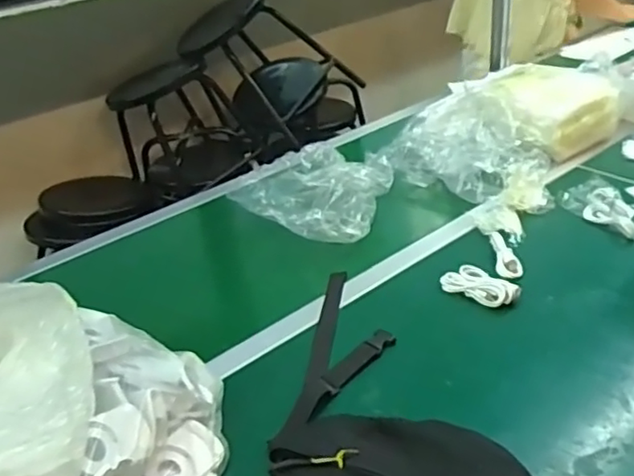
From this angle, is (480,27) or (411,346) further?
(480,27)

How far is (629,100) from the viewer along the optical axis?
54.15 inches

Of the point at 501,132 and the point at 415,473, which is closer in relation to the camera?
the point at 415,473

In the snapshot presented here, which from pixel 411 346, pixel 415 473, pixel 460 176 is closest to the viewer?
pixel 415 473

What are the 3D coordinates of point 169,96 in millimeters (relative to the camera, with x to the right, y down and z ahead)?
(-465, -446, 1998)

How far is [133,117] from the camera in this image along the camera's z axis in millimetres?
2087

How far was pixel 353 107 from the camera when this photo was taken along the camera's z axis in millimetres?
2307

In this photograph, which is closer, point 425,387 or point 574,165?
point 425,387

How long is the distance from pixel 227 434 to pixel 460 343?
0.314m

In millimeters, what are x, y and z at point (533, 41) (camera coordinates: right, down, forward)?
(727, -658, 2097)

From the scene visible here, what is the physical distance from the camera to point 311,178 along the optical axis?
106.4 centimetres

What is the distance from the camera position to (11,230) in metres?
1.905

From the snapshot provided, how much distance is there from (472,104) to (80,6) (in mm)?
1357

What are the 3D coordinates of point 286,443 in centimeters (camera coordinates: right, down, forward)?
(-3.3, 22.4, 68.6)

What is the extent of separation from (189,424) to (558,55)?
1.806 metres

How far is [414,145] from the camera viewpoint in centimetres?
125.4

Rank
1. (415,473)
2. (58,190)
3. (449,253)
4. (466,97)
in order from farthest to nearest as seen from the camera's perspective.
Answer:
(58,190) → (466,97) → (449,253) → (415,473)

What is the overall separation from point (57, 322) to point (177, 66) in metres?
1.658

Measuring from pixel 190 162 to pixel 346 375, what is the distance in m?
1.592

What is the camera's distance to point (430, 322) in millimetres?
860

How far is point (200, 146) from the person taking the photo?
2.228m

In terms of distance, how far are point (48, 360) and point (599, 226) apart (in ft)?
2.822

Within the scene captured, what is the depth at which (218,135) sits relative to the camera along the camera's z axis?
224.2 cm
